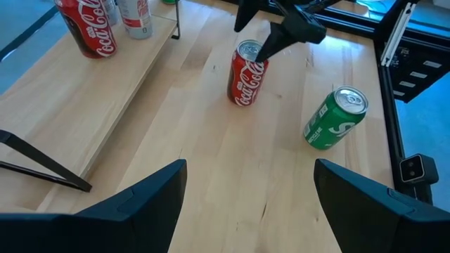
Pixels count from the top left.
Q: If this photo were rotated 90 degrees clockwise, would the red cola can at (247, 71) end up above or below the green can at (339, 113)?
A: above
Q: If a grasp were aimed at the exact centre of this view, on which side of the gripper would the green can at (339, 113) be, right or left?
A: right
